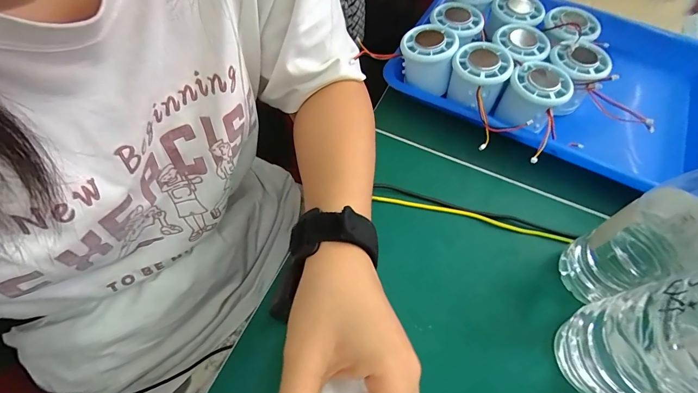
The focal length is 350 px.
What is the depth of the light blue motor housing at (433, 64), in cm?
36.6
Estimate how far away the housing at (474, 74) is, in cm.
35.5
